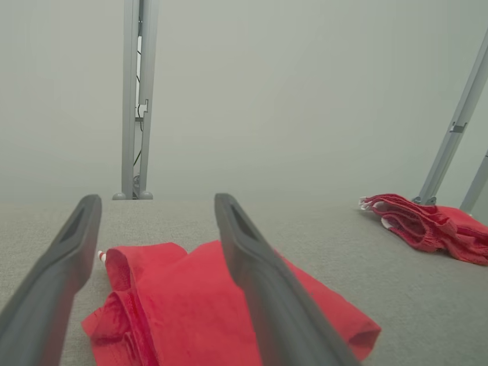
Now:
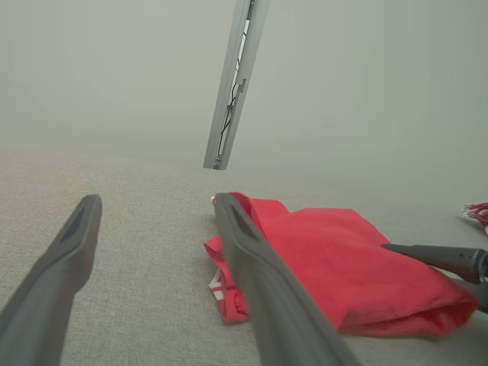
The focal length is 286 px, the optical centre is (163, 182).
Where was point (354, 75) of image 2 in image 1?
[250, 84]
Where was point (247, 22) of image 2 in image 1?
[139, 39]
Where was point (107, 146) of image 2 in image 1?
[10, 185]
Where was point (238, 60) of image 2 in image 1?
[137, 78]
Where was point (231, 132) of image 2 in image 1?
[143, 152]
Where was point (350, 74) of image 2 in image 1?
[246, 84]
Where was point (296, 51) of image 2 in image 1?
[192, 66]
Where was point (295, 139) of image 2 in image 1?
[207, 151]
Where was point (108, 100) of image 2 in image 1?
[1, 135]
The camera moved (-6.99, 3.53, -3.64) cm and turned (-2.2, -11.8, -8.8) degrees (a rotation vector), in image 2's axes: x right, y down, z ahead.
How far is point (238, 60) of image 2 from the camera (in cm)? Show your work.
Match in image 1: (137, 78)
Lens distortion: small
Without the rotation = (137, 78) rotated by (2.2, 11.8, 8.8) degrees = (213, 66)
Disparity in x = 213 - 238 = -25 px
Pixels from centre = 213 - 163 = 50 px
Depth = (focal length · move right - pixels from centre · move ahead) / disparity = (286 · (-6.99) - 50 · (-3.64)) / (-25) = (-1999.14 - (-182)) / (-25) = -1817.14 / (-25) = 72.7 cm
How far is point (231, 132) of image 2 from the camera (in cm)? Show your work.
Match in image 1: (143, 152)
Lens distortion: small
Without the rotation = (143, 152) rotated by (2.2, 11.8, 8.8) degrees = (208, 142)
Disparity in x = 208 - 231 = -23 px
Pixels from centre = 208 - 163 = 45 px
Depth = (focal length · move right - pixels from centre · move ahead) / disparity = (286 · (-6.99) - 45 · (-3.64)) / (-23) = (-1999.14 - (-163.8)) / (-23) = -1835.34 / (-23) = 79.8 cm
